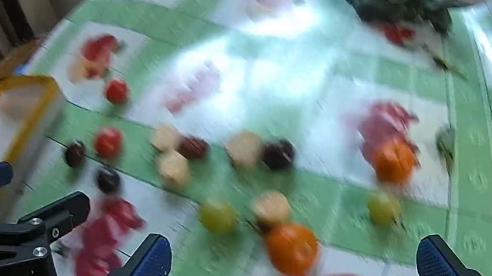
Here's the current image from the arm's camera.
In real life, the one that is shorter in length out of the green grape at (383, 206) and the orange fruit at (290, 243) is the green grape.
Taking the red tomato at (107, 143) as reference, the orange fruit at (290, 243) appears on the right side in the photo.
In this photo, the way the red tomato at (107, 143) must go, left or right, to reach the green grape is right.
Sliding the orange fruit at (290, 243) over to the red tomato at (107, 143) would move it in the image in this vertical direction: up.
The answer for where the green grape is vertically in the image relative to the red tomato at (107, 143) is down.
